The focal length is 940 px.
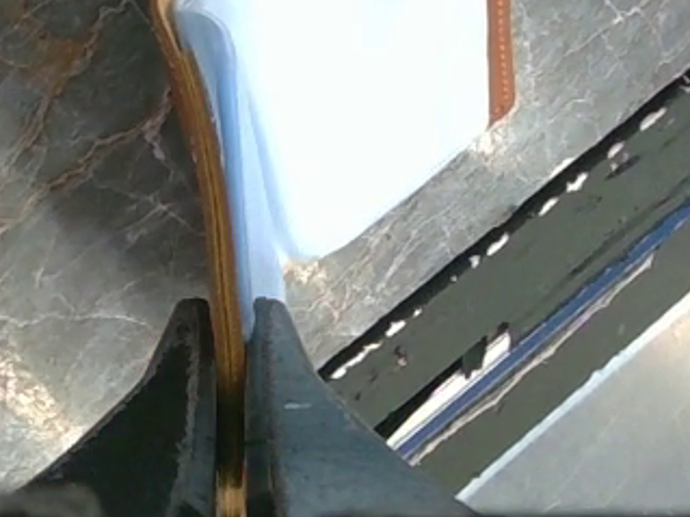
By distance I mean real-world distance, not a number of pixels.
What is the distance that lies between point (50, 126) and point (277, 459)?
0.11 m

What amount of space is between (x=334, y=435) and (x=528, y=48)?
0.593 ft

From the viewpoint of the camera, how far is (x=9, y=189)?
176 mm

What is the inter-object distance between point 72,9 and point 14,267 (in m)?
0.06

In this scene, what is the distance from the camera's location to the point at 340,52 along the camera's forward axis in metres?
0.20

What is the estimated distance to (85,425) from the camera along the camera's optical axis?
228mm

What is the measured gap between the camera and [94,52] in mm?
170

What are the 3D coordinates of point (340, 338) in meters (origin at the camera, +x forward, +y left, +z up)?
(0.273, 0.002, -0.023)

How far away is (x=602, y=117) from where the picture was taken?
29.1 cm

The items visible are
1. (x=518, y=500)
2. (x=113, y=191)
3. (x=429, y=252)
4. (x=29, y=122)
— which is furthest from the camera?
(x=518, y=500)

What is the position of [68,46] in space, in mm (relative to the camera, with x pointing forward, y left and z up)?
(166, 51, 39)

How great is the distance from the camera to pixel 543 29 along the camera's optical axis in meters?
0.25

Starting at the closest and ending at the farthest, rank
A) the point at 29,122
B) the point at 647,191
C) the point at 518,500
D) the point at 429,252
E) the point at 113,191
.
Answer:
the point at 29,122
the point at 113,191
the point at 429,252
the point at 647,191
the point at 518,500

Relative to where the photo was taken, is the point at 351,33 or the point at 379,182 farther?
the point at 379,182

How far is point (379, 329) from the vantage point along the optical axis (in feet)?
0.94

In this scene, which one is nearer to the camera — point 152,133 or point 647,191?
point 152,133

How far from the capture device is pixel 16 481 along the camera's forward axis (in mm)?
225

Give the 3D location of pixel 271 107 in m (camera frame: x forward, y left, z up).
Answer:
(0.191, 0.016, 0.031)

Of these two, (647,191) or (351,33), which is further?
(647,191)

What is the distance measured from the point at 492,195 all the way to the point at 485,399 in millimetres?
95

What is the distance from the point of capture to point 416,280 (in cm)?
27.9

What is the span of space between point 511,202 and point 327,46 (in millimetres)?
112

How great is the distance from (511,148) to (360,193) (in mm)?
64
